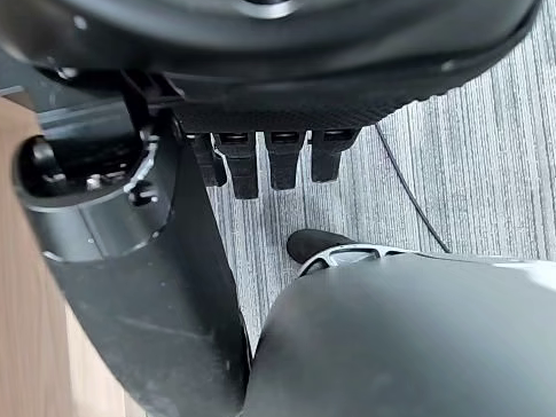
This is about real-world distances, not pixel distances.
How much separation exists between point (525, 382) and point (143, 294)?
9.7cm

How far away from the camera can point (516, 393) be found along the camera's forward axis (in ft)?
0.29

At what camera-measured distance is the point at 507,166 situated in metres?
0.58

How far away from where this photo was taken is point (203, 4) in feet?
0.14

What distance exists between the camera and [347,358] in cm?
8.0

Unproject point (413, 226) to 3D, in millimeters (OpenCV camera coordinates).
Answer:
(219, 30, 584)

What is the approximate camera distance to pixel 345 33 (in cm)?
4.8

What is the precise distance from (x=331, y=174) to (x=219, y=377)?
0.10 metres

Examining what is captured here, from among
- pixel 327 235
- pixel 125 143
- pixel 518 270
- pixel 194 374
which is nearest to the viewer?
pixel 125 143

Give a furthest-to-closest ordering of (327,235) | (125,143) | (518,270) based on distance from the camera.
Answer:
(327,235)
(518,270)
(125,143)

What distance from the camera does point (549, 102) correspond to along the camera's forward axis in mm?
586

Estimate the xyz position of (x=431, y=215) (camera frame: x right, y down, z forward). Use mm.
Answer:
(246, 13, 583)

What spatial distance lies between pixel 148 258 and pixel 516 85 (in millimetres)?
696

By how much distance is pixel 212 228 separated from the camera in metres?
0.08

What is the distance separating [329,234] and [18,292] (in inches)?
18.88

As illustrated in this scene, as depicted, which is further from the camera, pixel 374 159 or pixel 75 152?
pixel 374 159

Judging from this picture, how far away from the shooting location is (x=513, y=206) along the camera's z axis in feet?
1.90

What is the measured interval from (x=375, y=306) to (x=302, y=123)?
0.174 ft

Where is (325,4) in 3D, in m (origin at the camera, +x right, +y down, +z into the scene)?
(0.006, -0.026, 0.046)

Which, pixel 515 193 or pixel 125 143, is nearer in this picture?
pixel 125 143

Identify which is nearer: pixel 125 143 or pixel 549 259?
pixel 125 143

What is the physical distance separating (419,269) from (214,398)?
0.07 m

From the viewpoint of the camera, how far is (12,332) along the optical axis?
1.528 ft
